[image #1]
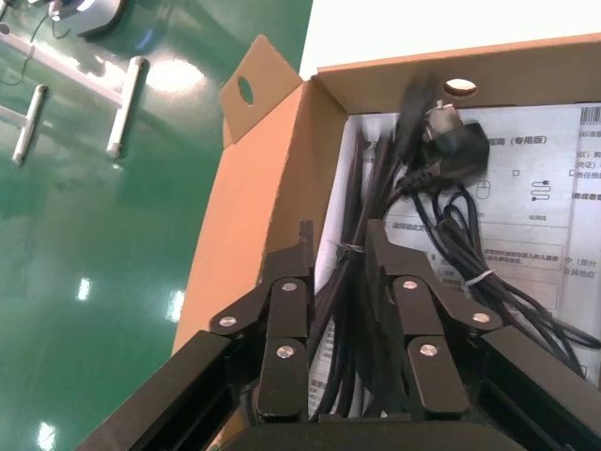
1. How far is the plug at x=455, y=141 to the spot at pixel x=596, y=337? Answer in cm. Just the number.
12.2
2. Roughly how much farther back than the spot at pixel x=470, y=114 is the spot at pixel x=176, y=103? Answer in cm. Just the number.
158.4
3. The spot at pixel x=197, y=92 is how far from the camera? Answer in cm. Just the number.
179.6
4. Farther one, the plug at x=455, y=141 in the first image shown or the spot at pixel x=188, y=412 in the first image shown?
plug at x=455, y=141 in the first image shown
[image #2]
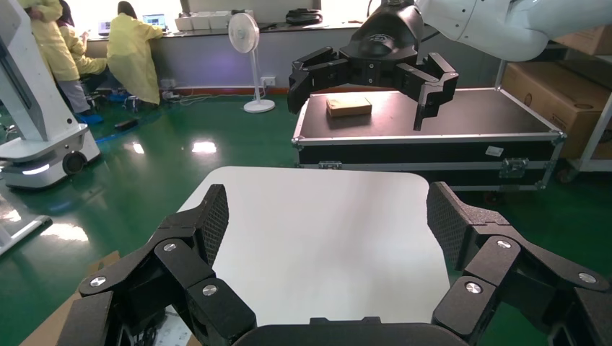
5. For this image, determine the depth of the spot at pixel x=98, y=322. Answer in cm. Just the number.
7.9
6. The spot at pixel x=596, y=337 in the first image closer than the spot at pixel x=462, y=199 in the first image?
yep
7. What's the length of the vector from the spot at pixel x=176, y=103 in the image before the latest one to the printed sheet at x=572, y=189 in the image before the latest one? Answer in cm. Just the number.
184.4
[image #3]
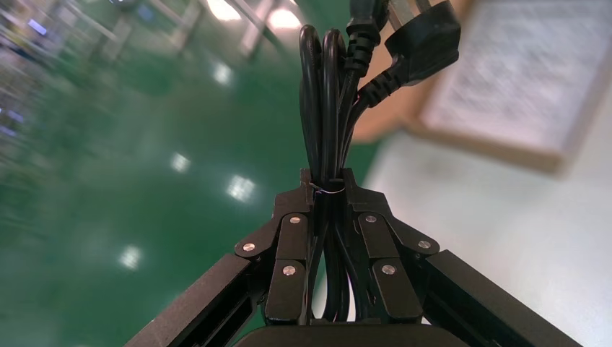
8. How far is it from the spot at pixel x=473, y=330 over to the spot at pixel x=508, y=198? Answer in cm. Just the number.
32.9
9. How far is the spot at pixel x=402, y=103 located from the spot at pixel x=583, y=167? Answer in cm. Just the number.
20.8
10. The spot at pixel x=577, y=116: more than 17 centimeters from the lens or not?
yep
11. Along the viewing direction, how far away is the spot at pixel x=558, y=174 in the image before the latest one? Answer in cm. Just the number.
208.0
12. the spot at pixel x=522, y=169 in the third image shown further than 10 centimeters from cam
yep
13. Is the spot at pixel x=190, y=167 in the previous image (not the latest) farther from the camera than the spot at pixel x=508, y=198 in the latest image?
yep
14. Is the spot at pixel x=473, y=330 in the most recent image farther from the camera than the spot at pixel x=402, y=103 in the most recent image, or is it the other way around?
spot at pixel x=402, y=103 in the most recent image
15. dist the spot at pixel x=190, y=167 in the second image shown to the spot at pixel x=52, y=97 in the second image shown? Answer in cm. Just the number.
113.8
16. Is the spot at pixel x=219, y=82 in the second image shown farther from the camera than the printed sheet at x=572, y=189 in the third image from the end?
yep
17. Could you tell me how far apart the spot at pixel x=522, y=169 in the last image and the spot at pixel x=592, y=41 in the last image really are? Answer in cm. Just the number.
17.1
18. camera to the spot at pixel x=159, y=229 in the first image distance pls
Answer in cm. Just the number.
166.8
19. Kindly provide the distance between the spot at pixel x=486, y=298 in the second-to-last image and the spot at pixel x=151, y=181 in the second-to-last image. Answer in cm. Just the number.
265.0
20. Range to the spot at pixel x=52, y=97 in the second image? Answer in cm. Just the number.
238.5
